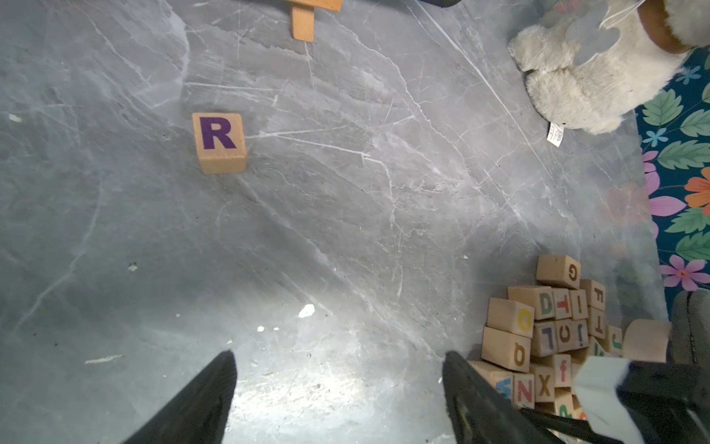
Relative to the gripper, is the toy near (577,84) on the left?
no
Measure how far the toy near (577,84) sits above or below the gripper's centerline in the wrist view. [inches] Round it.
Approximately 4 inches up.
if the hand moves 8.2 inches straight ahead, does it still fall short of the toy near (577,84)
yes
